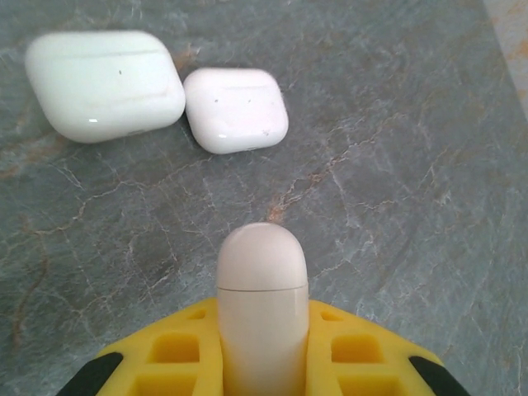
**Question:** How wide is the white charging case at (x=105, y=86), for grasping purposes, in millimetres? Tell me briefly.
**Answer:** The real width of the white charging case at (x=105, y=86) is roughly 58 millimetres.

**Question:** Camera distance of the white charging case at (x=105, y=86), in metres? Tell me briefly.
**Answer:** The white charging case at (x=105, y=86) is at a depth of 0.129 metres.

